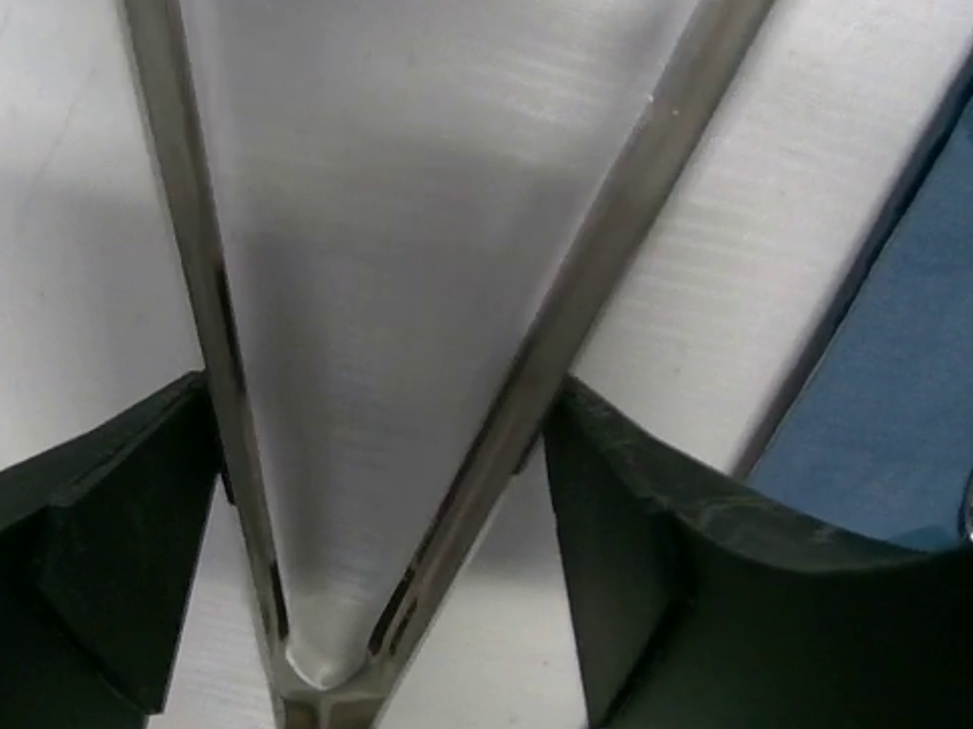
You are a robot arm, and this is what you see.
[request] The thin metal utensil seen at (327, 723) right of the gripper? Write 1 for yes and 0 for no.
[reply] 0
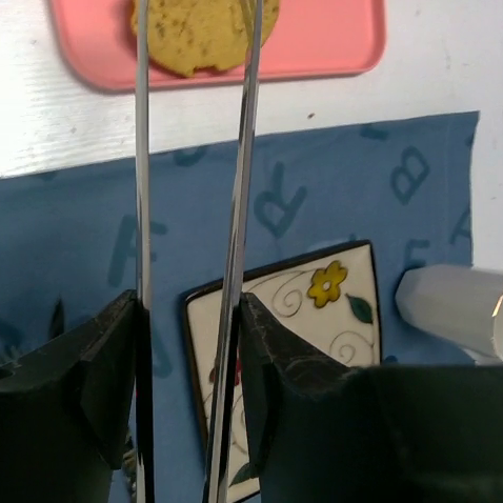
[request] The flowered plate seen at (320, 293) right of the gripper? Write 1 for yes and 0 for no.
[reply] 1
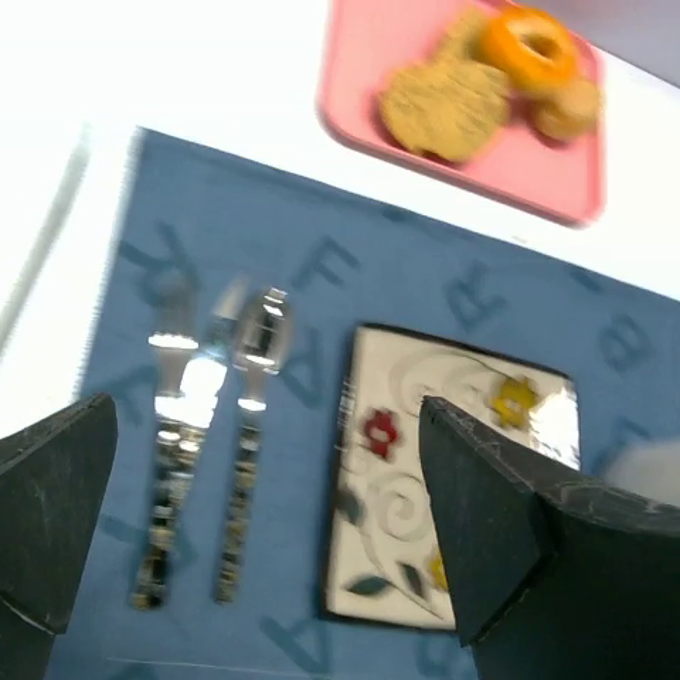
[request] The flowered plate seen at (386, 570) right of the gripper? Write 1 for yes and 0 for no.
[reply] 1
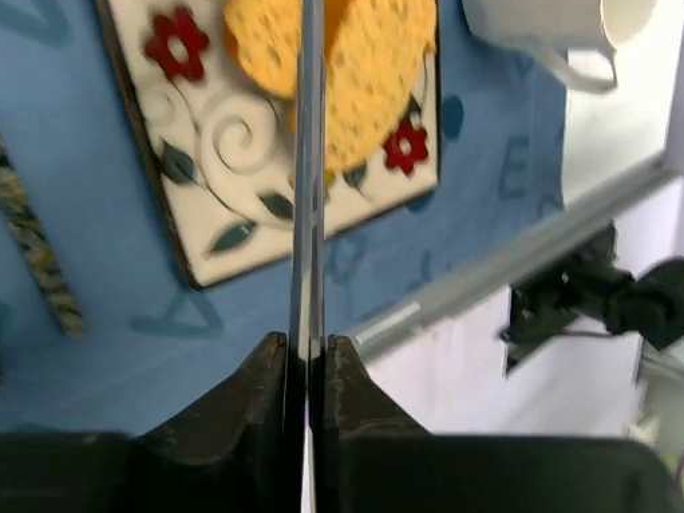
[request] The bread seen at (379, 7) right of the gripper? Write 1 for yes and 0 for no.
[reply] 1
